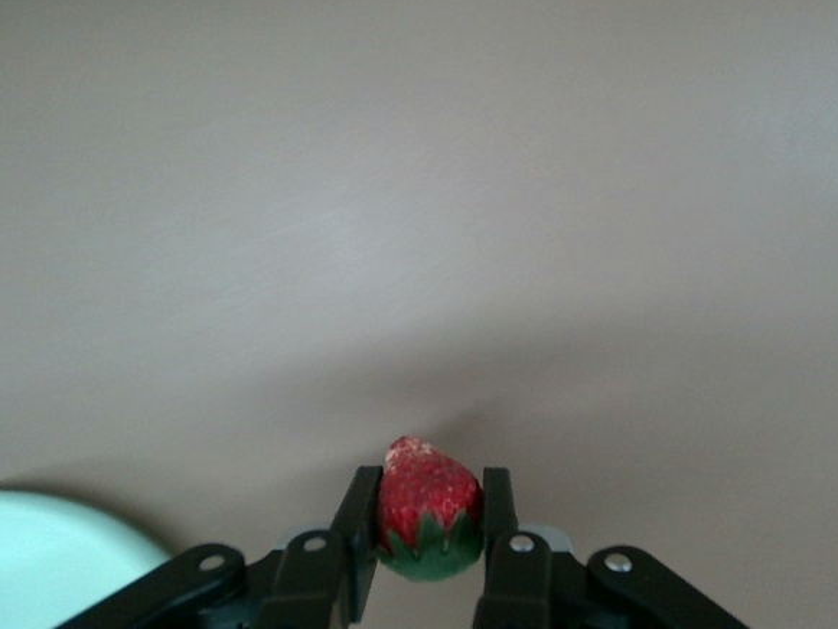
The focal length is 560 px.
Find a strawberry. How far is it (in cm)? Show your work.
Location: (430, 492)
Opposite edges: (427, 581), (432, 447)
Size in the image = sqrt((432 - 427)^2 + (581 - 447)^2) = 134 px
Real size ≈ 3.5 cm
Depth = focal length * real size / size in the image = 560 * 3.5 / 134 = 14.6 cm
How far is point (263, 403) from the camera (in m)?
0.27
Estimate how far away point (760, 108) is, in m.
0.29
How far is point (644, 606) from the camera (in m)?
0.10
